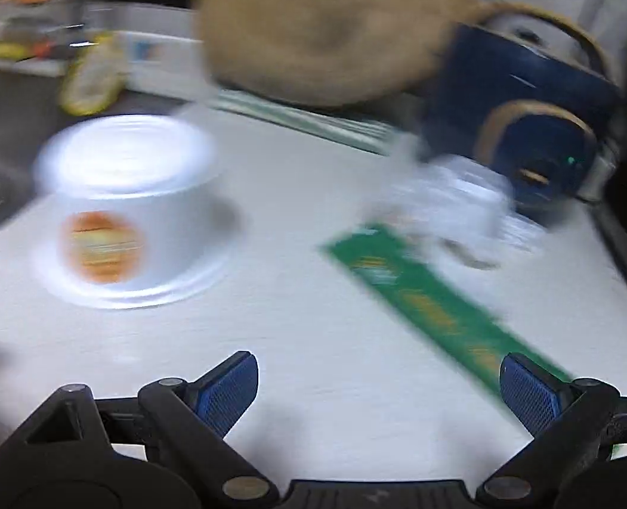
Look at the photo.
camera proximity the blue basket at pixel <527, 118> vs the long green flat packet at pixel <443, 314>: The long green flat packet.
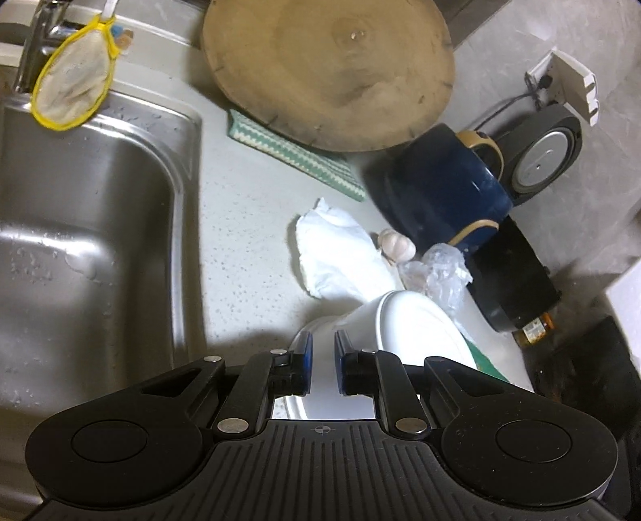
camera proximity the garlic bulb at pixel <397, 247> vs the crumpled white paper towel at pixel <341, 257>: The crumpled white paper towel.
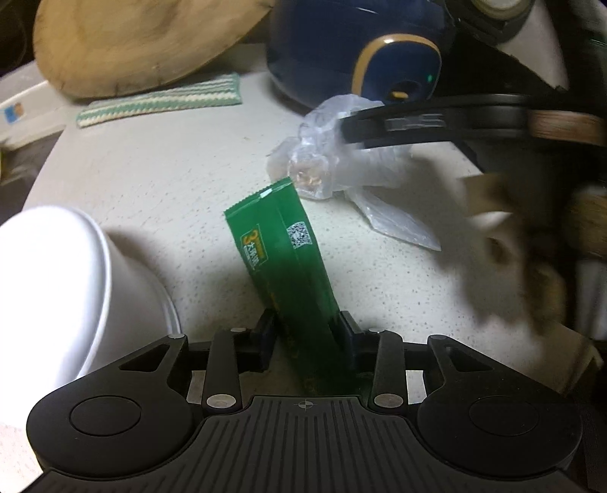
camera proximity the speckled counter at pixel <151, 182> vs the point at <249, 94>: The speckled counter at pixel <151, 182>.
